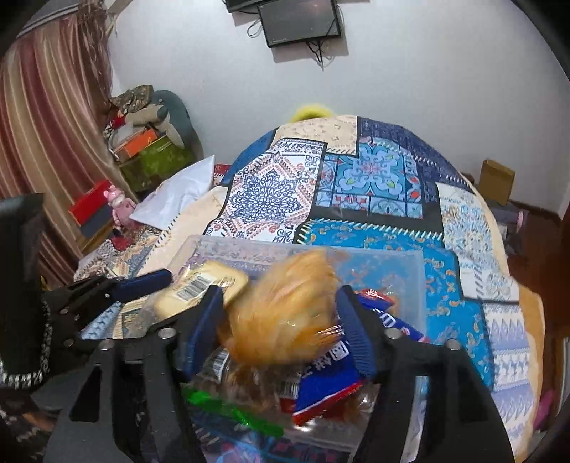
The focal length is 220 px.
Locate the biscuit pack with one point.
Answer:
(200, 289)

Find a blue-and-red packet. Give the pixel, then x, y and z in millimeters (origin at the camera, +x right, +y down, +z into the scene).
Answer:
(328, 378), at (29, 82, 106)

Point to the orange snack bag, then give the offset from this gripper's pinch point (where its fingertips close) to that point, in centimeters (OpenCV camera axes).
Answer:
(285, 313), offset (0.2, 0.4, -1.8)

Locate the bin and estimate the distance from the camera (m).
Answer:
[392, 260], 0.172 m

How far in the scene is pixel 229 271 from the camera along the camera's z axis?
0.182 m

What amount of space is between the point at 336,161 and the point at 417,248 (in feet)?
0.738

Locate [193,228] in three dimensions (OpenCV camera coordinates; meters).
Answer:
(-0.160, -0.015, 0.397)

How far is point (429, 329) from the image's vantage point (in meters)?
0.173

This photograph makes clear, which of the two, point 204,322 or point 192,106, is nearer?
point 204,322

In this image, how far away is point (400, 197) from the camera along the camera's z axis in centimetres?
33.7

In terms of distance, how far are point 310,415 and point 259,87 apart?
1.418 meters

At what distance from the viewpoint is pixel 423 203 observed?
0.320 metres

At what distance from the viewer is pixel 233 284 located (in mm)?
168

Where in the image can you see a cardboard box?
(497,182)

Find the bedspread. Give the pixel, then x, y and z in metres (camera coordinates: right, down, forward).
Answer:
(356,178), at (0.142, -0.106, 0.376)

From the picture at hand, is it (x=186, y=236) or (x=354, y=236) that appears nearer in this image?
(x=354, y=236)

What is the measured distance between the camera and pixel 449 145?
905 millimetres

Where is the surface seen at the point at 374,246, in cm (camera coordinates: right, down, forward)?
(12.3, 1.3, 26.5)

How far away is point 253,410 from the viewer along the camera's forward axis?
0.346ft

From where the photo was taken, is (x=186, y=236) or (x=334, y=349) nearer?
(x=334, y=349)

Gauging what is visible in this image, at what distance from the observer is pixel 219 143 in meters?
1.487

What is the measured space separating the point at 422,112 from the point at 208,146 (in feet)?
4.848
